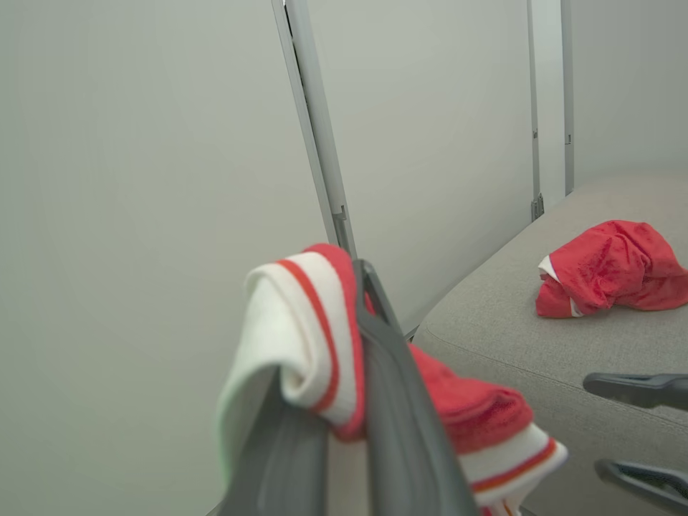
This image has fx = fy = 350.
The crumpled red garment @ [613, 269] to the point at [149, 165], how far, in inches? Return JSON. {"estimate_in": 25.9}
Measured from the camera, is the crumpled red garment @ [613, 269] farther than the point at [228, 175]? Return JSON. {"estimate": false}
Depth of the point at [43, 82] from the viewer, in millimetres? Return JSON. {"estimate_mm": 418}
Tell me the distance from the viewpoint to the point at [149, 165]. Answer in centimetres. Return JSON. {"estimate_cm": 51.4}
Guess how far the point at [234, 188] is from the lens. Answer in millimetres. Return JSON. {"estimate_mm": 607}
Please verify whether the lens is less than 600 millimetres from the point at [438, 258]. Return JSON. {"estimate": false}
